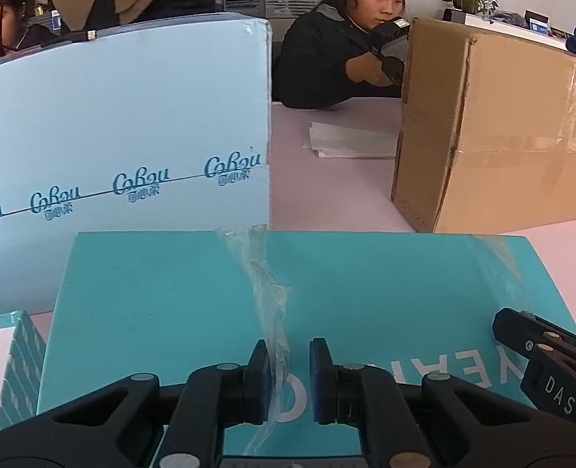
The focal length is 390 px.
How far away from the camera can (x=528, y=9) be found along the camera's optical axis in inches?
140.59

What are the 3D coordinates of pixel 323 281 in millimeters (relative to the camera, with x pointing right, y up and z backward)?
(18, -24, -195)

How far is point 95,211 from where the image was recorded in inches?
13.14

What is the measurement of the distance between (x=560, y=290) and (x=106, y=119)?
1.793 feet

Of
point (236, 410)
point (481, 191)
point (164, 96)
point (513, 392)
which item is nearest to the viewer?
point (236, 410)

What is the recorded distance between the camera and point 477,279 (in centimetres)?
20.7

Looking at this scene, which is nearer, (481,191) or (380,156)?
(481,191)

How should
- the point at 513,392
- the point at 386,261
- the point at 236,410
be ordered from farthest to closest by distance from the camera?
the point at 386,261, the point at 513,392, the point at 236,410

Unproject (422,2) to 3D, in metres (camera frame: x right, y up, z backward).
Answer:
(1.376, 2.427, -3.389)

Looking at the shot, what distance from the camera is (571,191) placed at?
509mm

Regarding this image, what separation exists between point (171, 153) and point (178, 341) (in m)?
0.211

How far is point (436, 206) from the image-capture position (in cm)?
45.7

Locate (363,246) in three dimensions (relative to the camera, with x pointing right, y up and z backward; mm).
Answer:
(42, -6, -215)

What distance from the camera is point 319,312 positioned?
18.2cm

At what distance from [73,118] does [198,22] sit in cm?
12.8

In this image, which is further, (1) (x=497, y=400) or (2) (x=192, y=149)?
(2) (x=192, y=149)

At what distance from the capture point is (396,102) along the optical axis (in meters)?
1.009

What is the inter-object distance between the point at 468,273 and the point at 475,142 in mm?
258

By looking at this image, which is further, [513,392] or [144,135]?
[144,135]

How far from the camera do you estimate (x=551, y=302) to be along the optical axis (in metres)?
0.202

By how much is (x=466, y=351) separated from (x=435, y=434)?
11.0 centimetres

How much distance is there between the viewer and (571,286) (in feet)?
1.392

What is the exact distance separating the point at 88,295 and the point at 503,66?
1.441 ft
